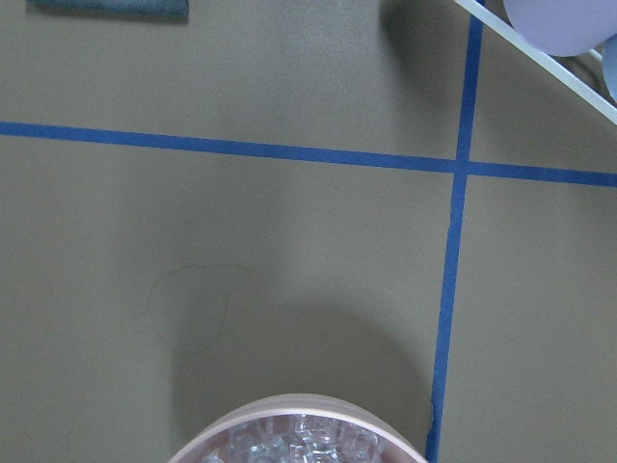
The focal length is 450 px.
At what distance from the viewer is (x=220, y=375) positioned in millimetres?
343

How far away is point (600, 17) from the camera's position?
234 millimetres

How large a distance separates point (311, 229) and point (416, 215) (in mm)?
80

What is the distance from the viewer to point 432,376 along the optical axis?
1.115ft

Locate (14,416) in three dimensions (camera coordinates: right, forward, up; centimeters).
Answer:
(-23.1, 34.7, -14.6)

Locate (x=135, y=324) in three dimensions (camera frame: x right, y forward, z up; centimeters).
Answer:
(-13.4, 34.3, -7.3)

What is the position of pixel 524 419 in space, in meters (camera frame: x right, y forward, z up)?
(0.164, 0.339, -0.144)

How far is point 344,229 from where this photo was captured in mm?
337

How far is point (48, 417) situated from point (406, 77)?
379 mm

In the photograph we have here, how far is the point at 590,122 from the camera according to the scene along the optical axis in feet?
1.082

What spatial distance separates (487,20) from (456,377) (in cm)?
26.5

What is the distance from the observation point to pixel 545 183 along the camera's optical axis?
1.090 ft

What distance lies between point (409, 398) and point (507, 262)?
127 mm

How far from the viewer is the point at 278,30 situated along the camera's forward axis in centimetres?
33.2

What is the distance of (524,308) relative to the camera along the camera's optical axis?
33.6cm

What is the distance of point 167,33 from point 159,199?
124mm

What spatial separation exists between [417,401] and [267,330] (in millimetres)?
127

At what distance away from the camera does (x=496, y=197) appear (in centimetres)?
33.3
